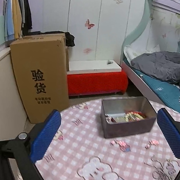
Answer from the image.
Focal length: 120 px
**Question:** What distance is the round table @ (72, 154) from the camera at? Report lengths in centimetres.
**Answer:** 27.9 centimetres.

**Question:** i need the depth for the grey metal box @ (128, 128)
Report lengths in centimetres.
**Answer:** 30.2 centimetres.

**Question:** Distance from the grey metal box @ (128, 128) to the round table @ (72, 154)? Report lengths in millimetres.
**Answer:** 159 millimetres.

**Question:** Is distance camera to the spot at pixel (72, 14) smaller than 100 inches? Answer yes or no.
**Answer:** Yes.

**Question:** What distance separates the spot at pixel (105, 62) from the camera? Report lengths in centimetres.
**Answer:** 163.1 centimetres.

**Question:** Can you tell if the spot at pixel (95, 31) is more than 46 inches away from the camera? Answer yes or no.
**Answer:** Yes.

